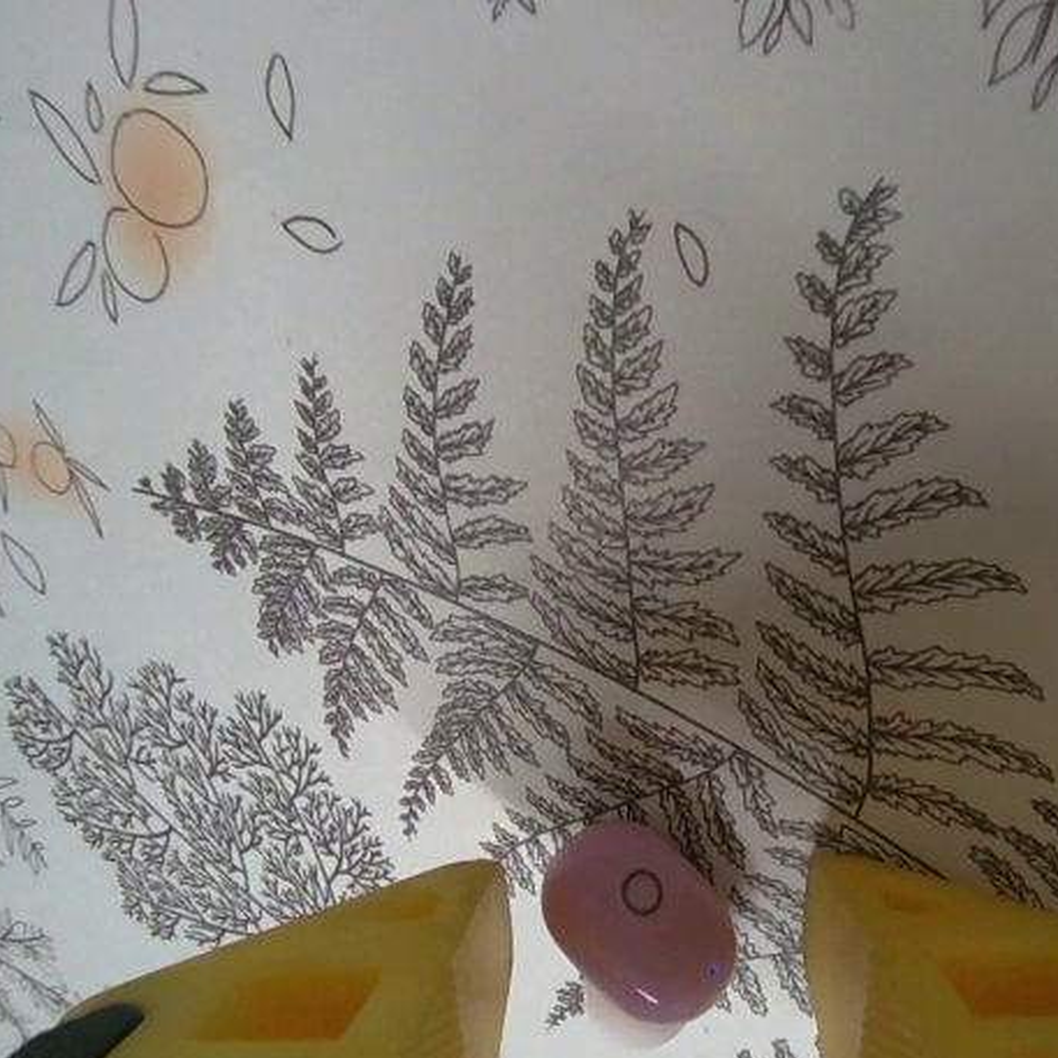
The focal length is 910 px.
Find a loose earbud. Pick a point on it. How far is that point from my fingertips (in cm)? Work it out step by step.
Where the fingertips would meet: pixel (659, 899), depth ≈ 9.3 cm
Loose earbud: pixel (637, 924), depth ≈ 8.7 cm
Ahead = object depth - fingertip depth = 8.7 - 9.3 = -0.6 cm
Right of the fingertips ≈ -0.2 cm
Down from the fingertips ≈ 0.0 cm
Distance = √(ahead² + right² + down²) = √((-0.6)² + (-0.2)² + 0.0²) = 0.6 cm
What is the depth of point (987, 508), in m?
0.073
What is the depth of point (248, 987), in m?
0.068
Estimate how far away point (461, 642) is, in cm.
9.8
